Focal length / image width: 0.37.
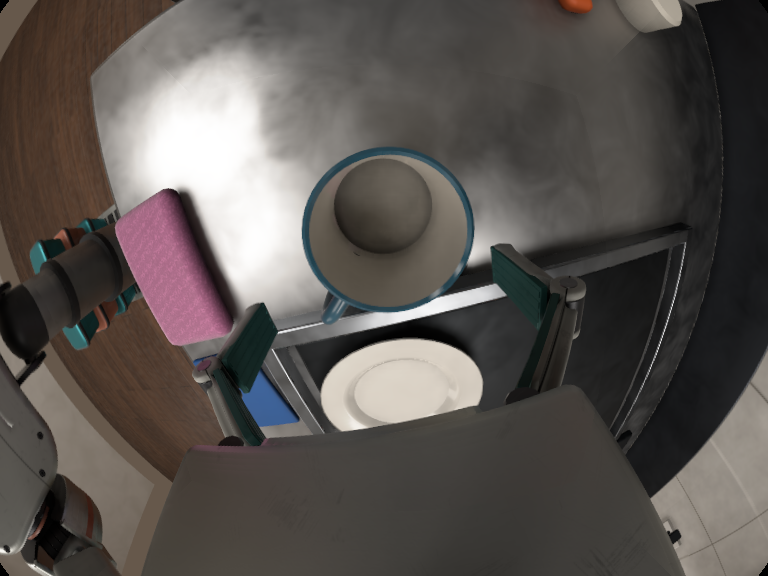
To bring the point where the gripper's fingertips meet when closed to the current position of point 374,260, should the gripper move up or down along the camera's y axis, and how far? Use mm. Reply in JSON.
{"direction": "up", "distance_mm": 23}

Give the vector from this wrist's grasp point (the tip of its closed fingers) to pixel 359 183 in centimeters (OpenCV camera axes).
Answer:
(-1.5, -8.2, 3.6)

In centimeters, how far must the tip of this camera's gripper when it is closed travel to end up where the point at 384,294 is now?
0.5

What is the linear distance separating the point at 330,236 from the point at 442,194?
80mm

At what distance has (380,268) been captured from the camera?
0.21 m

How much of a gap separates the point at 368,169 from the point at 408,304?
0.367 feet

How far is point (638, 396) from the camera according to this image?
346 mm

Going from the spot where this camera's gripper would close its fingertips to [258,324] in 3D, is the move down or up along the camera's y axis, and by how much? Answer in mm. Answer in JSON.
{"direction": "down", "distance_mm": 20}

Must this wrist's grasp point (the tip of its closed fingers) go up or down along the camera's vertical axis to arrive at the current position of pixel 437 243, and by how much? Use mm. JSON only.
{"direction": "up", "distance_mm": 32}

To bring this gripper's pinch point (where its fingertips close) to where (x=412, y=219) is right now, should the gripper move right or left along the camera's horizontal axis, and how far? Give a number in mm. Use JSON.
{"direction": "right", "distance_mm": 27}

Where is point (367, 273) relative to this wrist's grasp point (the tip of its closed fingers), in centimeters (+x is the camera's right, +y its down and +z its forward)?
(-0.7, -1.2, 2.3)

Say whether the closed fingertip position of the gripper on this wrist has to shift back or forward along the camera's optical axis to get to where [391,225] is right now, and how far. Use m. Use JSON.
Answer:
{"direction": "forward", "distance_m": 0.052}

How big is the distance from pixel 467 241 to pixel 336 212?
0.378 feet

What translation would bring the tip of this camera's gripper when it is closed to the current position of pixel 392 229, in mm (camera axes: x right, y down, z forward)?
(11, -49, 54)

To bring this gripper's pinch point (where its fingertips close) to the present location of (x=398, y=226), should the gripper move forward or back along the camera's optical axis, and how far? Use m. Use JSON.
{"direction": "forward", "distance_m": 0.053}

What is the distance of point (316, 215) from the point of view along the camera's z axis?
0.15 metres

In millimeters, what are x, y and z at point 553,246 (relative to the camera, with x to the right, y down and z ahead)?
(166, -41, 243)

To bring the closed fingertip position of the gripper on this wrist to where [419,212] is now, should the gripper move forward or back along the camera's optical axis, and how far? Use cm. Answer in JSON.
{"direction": "forward", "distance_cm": 4.8}

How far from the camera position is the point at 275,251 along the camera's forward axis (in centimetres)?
23.6

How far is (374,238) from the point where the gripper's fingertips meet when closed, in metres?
0.07
